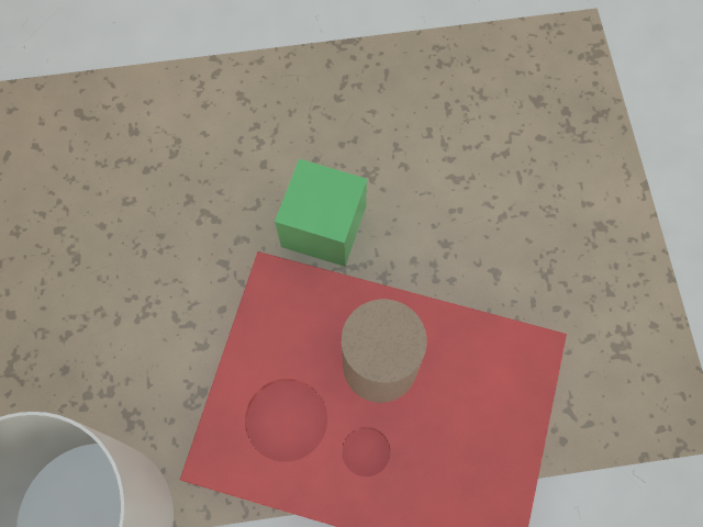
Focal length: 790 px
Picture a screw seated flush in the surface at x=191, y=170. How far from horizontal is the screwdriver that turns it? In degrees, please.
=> Approximately 90°
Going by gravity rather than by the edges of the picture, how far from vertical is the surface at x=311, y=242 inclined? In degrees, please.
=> Approximately 0°
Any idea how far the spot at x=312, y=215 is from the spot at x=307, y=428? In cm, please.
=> Approximately 11.4 cm
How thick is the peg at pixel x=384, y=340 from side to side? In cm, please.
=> Approximately 4.0 cm
